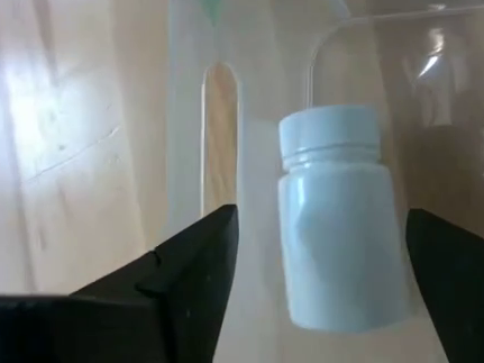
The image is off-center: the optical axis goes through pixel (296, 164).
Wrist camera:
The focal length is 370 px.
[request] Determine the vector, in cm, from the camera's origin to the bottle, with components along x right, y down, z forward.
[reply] (1.6, 3.2, 11.4)
